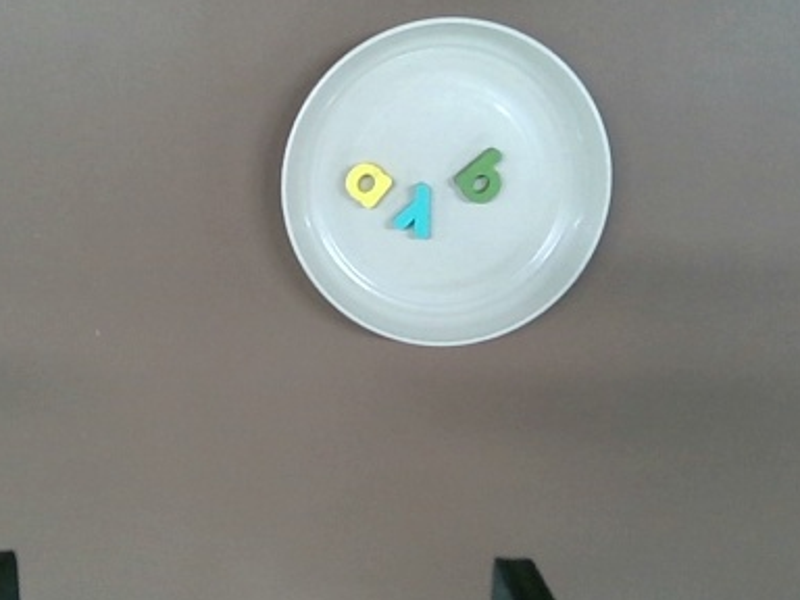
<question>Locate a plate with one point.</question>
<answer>x=446, y=180</answer>
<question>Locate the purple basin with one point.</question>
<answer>Not in the image.</answer>
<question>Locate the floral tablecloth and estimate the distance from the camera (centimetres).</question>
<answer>Not visible.</answer>
